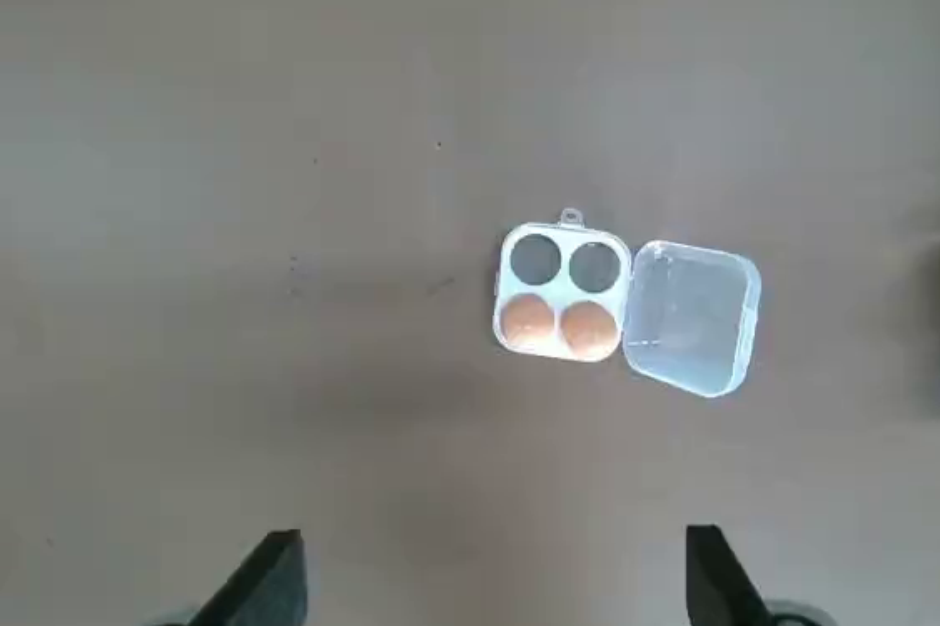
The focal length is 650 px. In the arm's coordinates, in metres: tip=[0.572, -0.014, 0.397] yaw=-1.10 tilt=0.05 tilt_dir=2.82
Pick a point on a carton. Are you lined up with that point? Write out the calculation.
Carton: pixel (563, 289)
Going straight down, the gripper lands at: (543, 306)
Gap right in the image: about 0.016 m
Gap up in the image: about 0.012 m
Image right, in the arm's axes = (cos(yaw), sin(yaw)) = (cos(-1.10), sin(-1.10)) = (0.454, -0.891)
Image up, in the arm's axes = (-sin(yaw), cos(yaw)) = (0.891, 0.454)
Move = gap right * image right + gap up * image up = 0.016 * (0.454, -0.891) + 0.012 * (0.891, 0.454) = (0.018, -0.009) m
Target = tip + move = (0.572, -0.014) + (0.018, -0.009) = (0.590, -0.023) m
Length of the move = sqrt(0.018^2 + (-0.009)^2) = 0.02012 m
Lined up (within 0.02 m)? 0.02012 >= 0.02, so no
